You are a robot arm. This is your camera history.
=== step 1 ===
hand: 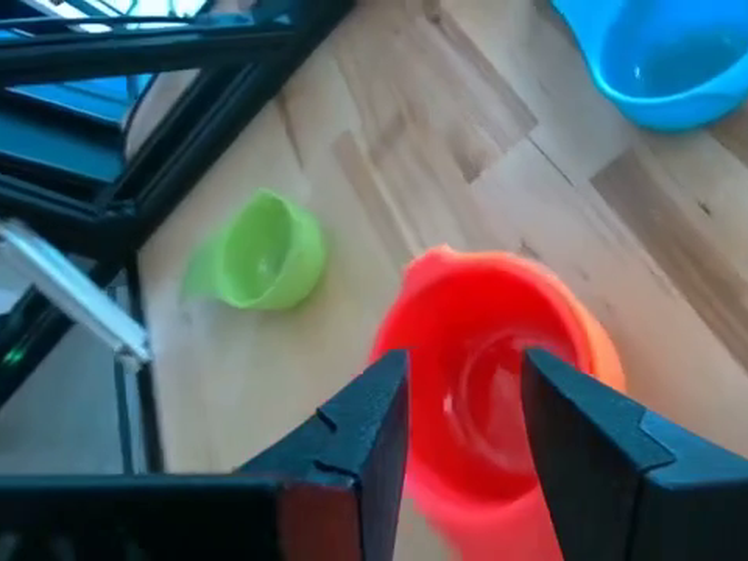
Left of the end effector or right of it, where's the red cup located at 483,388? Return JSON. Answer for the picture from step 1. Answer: {"answer": "right"}
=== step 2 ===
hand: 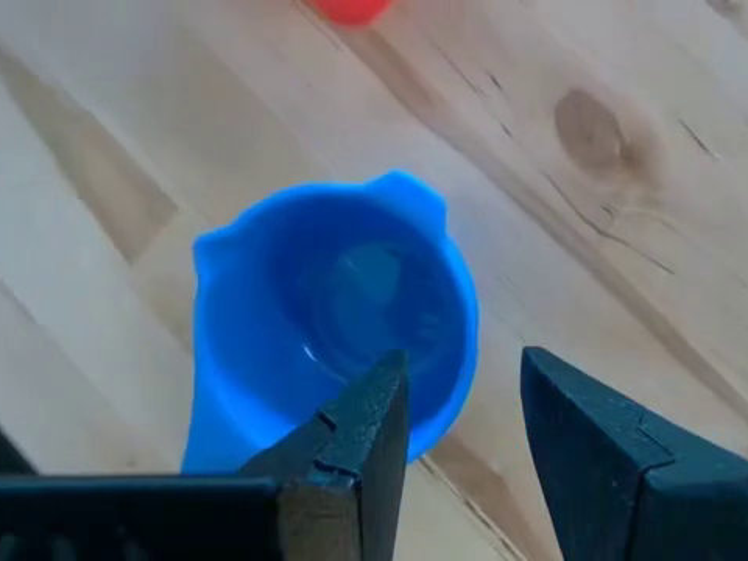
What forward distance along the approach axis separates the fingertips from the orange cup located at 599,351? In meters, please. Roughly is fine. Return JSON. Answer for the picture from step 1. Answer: {"answer_m": 0.04}
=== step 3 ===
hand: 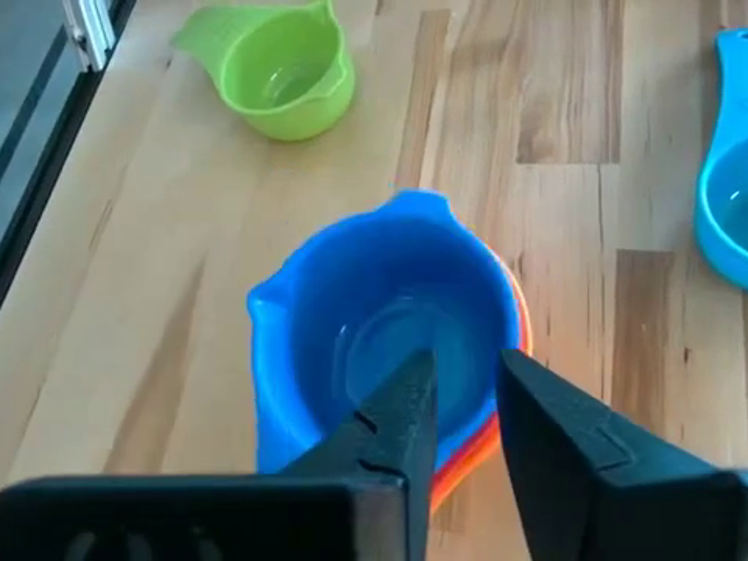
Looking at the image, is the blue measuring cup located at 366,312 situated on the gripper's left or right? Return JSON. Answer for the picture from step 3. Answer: {"answer": "left"}
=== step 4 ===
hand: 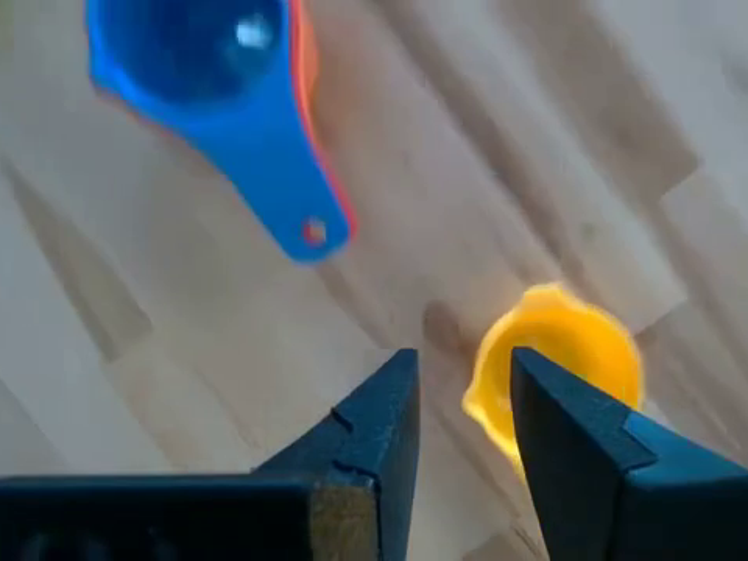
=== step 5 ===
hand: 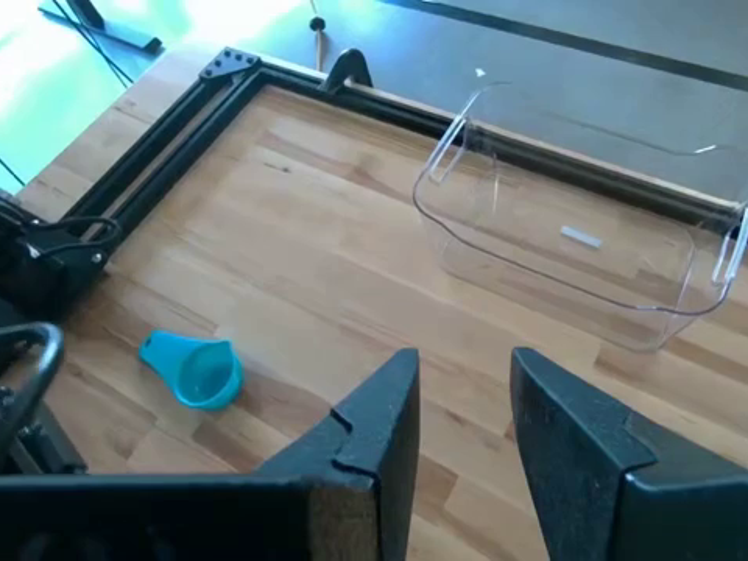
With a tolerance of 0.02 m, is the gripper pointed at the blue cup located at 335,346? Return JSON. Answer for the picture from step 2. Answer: {"answer": false}
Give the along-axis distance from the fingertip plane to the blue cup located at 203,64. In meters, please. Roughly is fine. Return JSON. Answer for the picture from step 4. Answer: {"answer_m": 0.13}
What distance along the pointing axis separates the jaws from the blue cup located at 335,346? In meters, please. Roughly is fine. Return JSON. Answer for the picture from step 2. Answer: {"answer_m": 0.06}
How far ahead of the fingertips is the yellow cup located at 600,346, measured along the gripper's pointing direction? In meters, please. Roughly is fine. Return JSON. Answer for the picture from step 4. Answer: {"answer_m": 0.11}
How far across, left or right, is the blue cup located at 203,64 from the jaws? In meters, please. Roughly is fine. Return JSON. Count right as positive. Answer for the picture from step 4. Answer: {"right_m": -0.10}
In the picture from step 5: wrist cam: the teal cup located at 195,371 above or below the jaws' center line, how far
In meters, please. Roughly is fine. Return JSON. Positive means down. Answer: {"down_m": 0.19}
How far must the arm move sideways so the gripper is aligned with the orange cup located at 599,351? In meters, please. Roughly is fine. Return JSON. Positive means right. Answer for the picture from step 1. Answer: {"right_m": 0.04}
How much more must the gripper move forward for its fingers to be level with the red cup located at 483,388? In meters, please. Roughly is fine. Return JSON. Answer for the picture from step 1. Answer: {"answer_m": 0.07}
